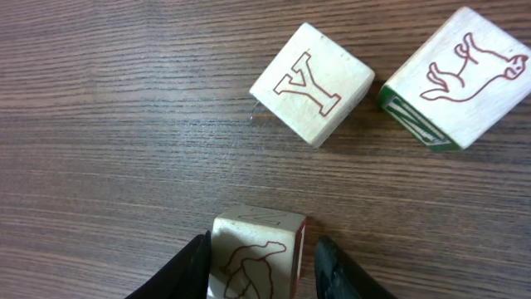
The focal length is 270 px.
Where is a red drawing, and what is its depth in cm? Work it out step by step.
Location: (487, 66)
Opposite edges: (459, 44), (480, 90)
Apparent size = √((480 - 459)² + (90 - 44)²) = 51 px
True size ≈ 1.5 cm
Depth = focal length · true size / apparent size = 270 · 1.5 / 51 = 7.9 cm
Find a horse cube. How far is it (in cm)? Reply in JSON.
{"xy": [257, 232], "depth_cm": 9.0}
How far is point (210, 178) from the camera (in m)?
0.131
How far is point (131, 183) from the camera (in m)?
0.145
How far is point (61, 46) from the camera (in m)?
0.163
